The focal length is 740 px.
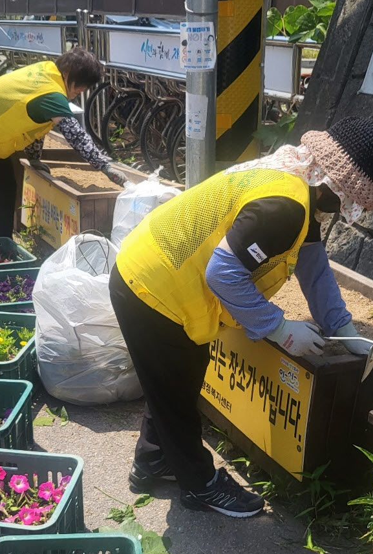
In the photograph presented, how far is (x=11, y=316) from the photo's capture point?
3.95 meters

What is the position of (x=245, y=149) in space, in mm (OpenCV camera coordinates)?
(328, -705, 4074)

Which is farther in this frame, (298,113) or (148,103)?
(148,103)

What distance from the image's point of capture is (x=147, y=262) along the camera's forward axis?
2513mm

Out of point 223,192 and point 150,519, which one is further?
point 150,519

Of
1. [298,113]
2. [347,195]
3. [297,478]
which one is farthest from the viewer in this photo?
[298,113]

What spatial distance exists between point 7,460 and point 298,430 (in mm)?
1068

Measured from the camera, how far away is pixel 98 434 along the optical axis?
3.43 m

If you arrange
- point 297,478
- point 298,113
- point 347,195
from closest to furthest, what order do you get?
point 347,195
point 297,478
point 298,113

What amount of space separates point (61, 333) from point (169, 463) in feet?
3.03

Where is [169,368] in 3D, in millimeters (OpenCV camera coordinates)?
(-62, 325, 2633)

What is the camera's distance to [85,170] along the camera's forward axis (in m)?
5.96

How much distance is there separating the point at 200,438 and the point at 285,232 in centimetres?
99

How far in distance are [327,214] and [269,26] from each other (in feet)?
10.3

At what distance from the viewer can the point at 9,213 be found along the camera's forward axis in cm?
528

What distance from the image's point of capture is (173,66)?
7.43 metres

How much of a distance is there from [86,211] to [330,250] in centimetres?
165

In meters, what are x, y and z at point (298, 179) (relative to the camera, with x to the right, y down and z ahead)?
(0.34, -0.30, 2.27)

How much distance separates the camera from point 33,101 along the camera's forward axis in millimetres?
4564

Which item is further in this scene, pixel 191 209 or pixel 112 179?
pixel 112 179

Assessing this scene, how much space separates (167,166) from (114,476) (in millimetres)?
5843

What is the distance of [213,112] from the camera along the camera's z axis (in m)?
3.72

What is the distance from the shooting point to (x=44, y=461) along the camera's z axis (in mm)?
2707
